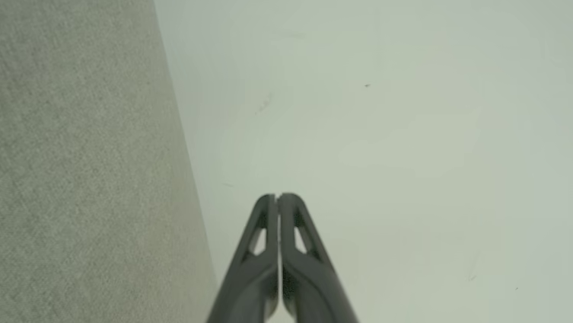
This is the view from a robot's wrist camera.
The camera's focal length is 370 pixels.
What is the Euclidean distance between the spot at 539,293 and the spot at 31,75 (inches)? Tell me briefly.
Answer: ~31.9 inches
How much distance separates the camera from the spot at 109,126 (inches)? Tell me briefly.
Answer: Its depth is about 9.2 inches.
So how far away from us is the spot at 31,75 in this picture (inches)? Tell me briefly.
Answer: It's 6.7 inches away.
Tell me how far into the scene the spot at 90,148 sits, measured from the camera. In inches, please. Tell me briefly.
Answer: Estimated at 8.3 inches.
